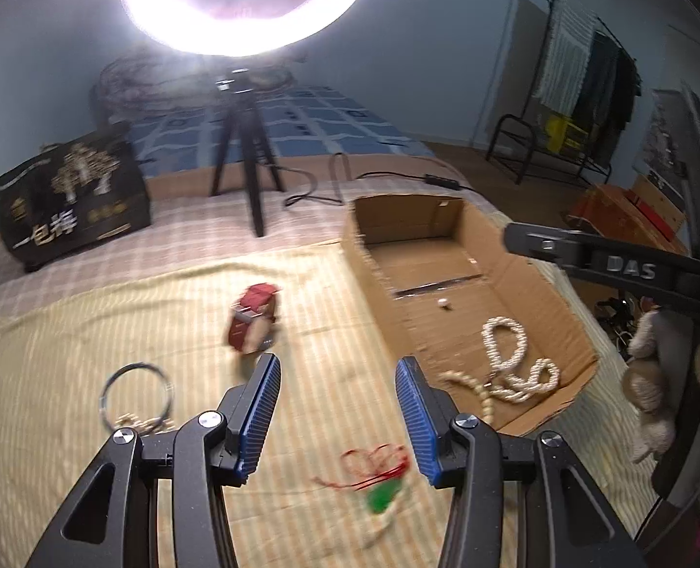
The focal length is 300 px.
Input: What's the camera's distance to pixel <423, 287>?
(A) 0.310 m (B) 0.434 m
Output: A
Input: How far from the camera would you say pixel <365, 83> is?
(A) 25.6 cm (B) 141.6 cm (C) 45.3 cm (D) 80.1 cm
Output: B
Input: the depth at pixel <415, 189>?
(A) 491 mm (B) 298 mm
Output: A
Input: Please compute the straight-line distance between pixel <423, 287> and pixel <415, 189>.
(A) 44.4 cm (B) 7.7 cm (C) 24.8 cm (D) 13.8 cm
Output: C
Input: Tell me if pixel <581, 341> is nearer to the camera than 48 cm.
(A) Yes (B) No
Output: A
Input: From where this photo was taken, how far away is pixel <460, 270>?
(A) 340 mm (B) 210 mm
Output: A
